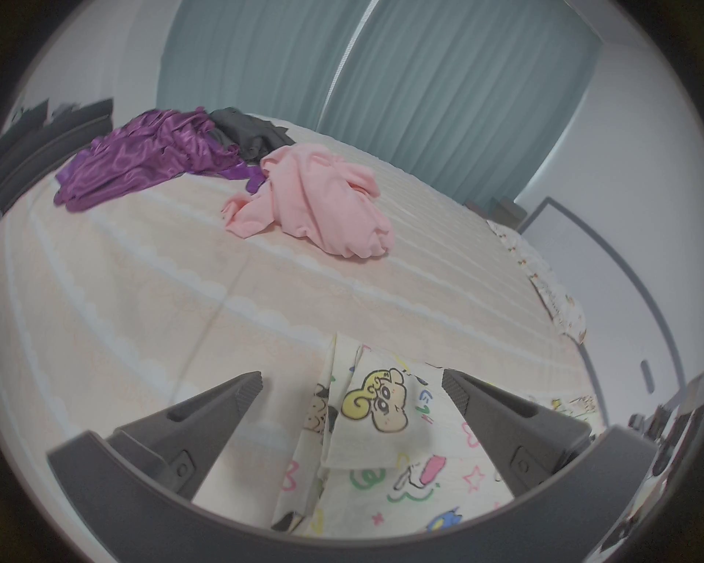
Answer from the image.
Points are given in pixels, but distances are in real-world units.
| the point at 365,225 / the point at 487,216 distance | 63.3 in |
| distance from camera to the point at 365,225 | 7.9 in |
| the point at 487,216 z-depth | 50.7 in |
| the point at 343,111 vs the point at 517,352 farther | The point at 343,111 |
